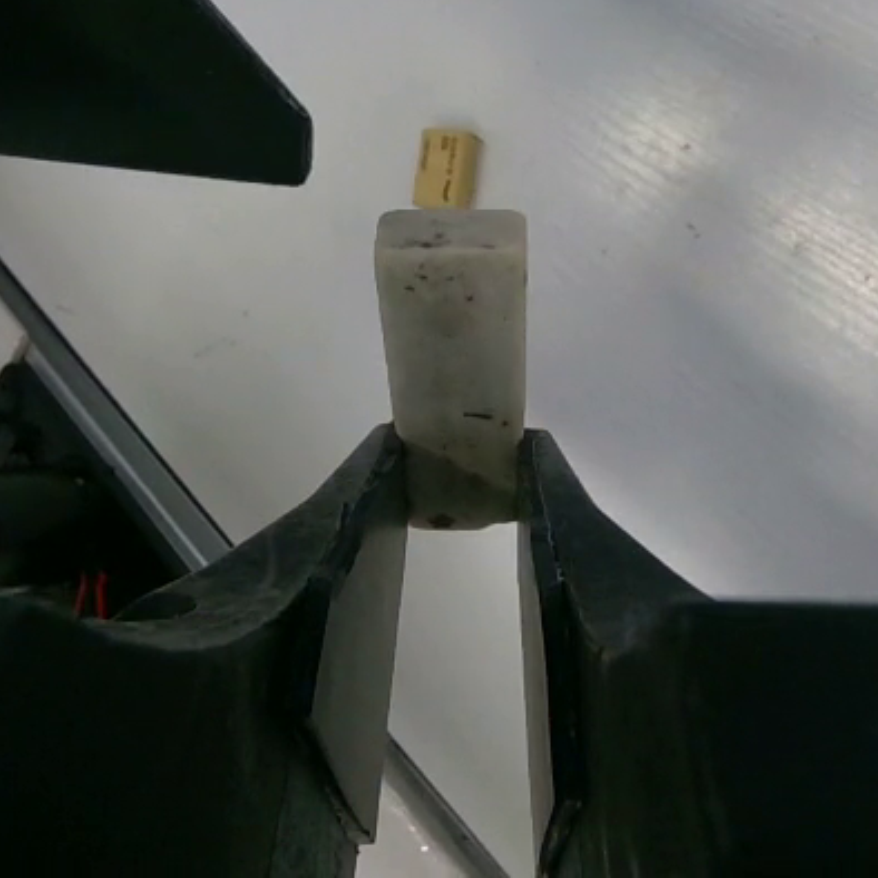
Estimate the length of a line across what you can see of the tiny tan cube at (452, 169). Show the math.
Actual span ~ 2.5 cm
Edge pixels: (417, 164), (476, 173)
Apparent span = sqrt((476 - 417)**2 + (173 - 164)**2) = 60 px
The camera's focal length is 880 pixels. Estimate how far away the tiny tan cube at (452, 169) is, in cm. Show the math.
Depth = focal length * actual span / apparent span = 880 * 2.5 / 60 = 36.7 cm
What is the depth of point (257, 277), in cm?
41.7
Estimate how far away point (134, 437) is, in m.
0.46
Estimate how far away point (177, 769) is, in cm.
3.6
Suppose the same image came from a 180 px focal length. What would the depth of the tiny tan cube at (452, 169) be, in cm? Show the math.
Depth = focal length * actual span / apparent span = 180 * 2.5 / 60 = 7.5 cm
